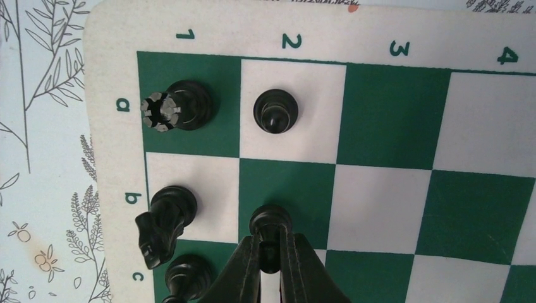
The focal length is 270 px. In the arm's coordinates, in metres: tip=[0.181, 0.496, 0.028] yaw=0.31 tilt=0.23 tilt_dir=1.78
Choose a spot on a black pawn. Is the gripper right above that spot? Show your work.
Black pawn: at (270, 219)
Where the gripper would land: (274, 250)
Error right in the picture: about -0.001 m
Error up in the picture: about 0.007 m
Picture right, in the arm's axes = (cos(yaw), sin(yaw)) = (cos(0.31), sin(0.31)) = (0.952, 0.305)
Picture up, in the arm's axes = (-sin(yaw), cos(yaw)) = (-0.305, 0.952)
Move = error right * picture right + error up * picture up = -0.001 * (0.952, 0.305) + 0.007 * (-0.305, 0.952) = (-0.003, 0.006) m
Goal = tip + move = (0.181, 0.496) + (-0.003, 0.006) = (0.178, 0.502) m
Length of the move = sqrt((-0.003)^2 + 0.006^2) = 0.007 m
Lined up (within 0.02 m)? 0.007 < 0.02, so yes
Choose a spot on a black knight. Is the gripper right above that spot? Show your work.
Black knight: at (165, 224)
Where the gripper would land: (274, 250)
Error right in the picture: about -0.037 m
Error up in the picture: about 0.011 m
Picture right, in the arm's axes = (cos(yaw), sin(yaw)) = (cos(0.31), sin(0.31)) = (0.952, 0.305)
Picture up, in the arm's axes = (-sin(yaw), cos(yaw)) = (-0.305, 0.952)
Move = error right * picture right + error up * picture up = -0.037 * (0.952, 0.305) + 0.011 * (-0.305, 0.952) = (-0.039, -0.001) m
Goal = tip + move = (0.181, 0.496) + (-0.039, -0.001) = (0.142, 0.495) m
Length of the move = sqrt((-0.039)^2 + (-0.001)^2) = 0.039 m
Lined up (within 0.02 m)? 0.039 >= 0.02, so no
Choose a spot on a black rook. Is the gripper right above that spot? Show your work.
Black rook: at (177, 106)
Where the gripper would land: (274, 250)
Error right in the picture: about -0.026 m
Error up in the picture: about 0.050 m
Picture right, in the arm's axes = (cos(yaw), sin(yaw)) = (cos(0.31), sin(0.31)) = (0.952, 0.305)
Picture up, in the arm's axes = (-sin(yaw), cos(yaw)) = (-0.305, 0.952)
Move = error right * picture right + error up * picture up = -0.026 * (0.952, 0.305) + 0.050 * (-0.305, 0.952) = (-0.040, 0.040) m
Goal = tip + move = (0.181, 0.496) + (-0.040, 0.040) = (0.141, 0.536) m
Length of the move = sqrt((-0.040)^2 + 0.040^2) = 0.057 m
Lined up (within 0.02 m)? 0.057 >= 0.02, so no
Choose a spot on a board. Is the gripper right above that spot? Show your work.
Board: at (392, 113)
Where the gripper would land: (274, 250)
Error right in the picture: about 0.044 m
Error up in the picture: about 0.046 m
Picture right, in the arm's axes = (cos(yaw), sin(yaw)) = (cos(0.31), sin(0.31)) = (0.952, 0.305)
Picture up, in the arm's axes = (-sin(yaw), cos(yaw)) = (-0.305, 0.952)
Move = error right * picture right + error up * picture up = 0.044 * (0.952, 0.305) + 0.046 * (-0.305, 0.952) = (0.028, 0.057) m
Goal = tip + move = (0.181, 0.496) + (0.028, 0.057) = (0.209, 0.553) m
Length of the move = sqrt(0.028^2 + 0.057^2) = 0.064 m
Lined up (within 0.02 m)? 0.064 >= 0.02, so no
